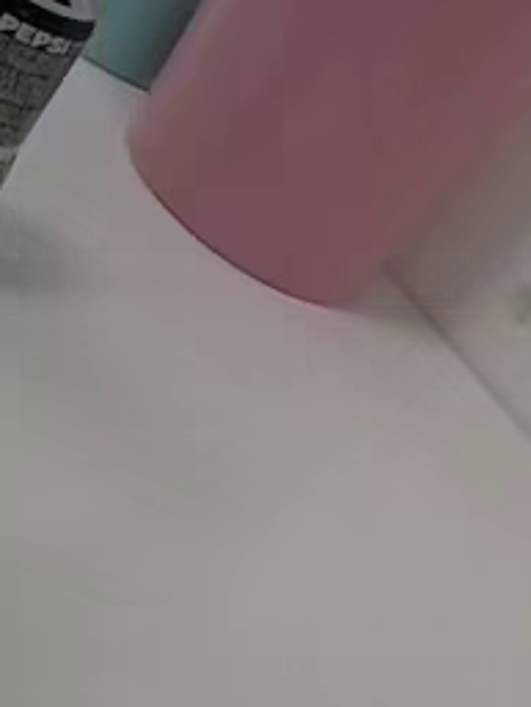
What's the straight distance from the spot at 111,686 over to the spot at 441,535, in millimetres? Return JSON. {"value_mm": 196}
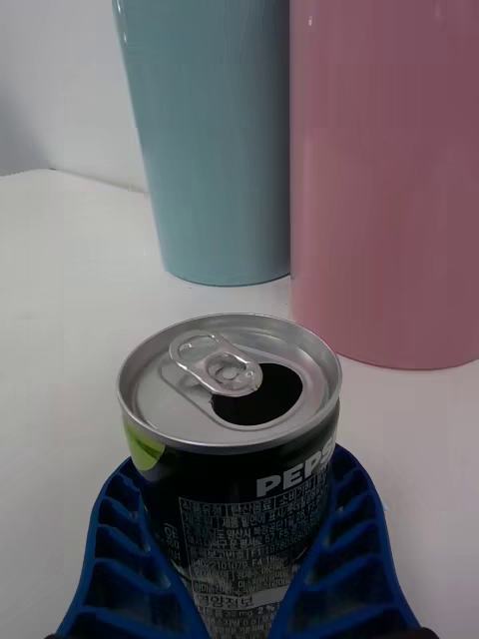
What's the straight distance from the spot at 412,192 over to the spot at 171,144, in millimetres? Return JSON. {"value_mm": 183}
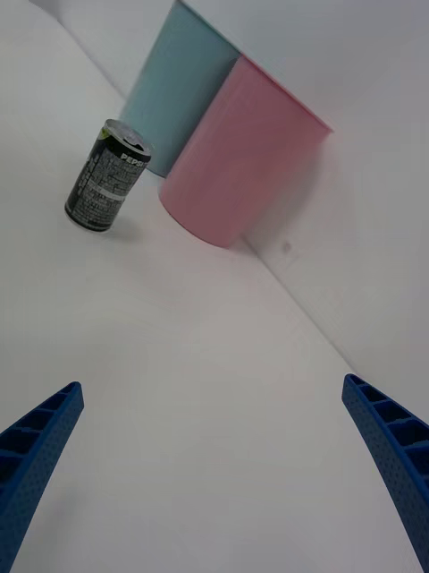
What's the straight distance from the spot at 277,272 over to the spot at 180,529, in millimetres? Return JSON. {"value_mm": 440}
